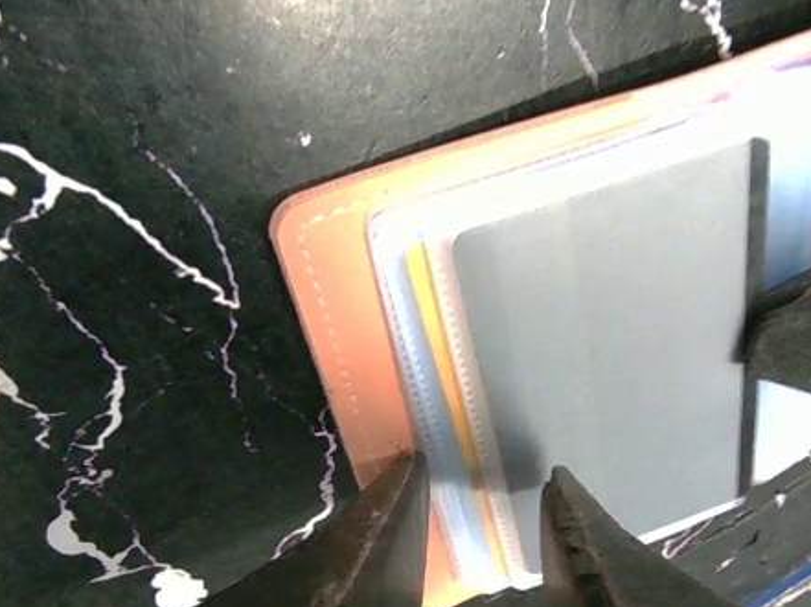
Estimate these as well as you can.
Right now, the grey card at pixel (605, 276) is 1.7 inches from the gripper tips.
